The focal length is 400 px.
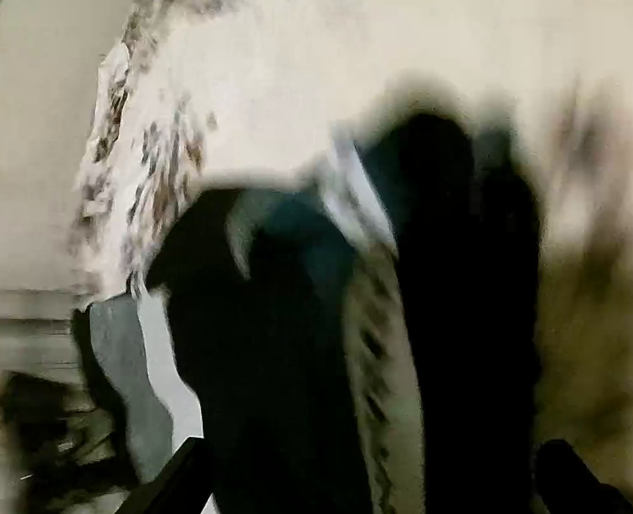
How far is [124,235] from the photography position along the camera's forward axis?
1.399ft

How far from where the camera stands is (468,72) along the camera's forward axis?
135 millimetres

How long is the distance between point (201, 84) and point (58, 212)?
0.889m

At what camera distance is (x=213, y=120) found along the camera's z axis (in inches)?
11.23

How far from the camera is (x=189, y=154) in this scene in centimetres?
30.7

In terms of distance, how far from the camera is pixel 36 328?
1031mm

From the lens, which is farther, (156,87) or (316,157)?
(156,87)

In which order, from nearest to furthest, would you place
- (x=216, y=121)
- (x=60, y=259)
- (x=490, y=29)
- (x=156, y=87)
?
(x=490, y=29), (x=216, y=121), (x=156, y=87), (x=60, y=259)

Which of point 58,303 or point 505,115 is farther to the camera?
point 58,303

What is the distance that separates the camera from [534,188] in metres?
0.112

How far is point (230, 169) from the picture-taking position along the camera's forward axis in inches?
9.83

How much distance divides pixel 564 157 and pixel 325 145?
0.366 feet

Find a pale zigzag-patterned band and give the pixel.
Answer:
(388,471)

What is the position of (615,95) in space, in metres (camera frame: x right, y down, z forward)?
(0.090, -0.058, 0.092)

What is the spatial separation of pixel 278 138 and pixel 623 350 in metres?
0.193

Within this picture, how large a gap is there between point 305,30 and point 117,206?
1.153ft

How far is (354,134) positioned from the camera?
0.574 feet

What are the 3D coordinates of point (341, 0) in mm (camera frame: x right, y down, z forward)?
(8, -156, 202)
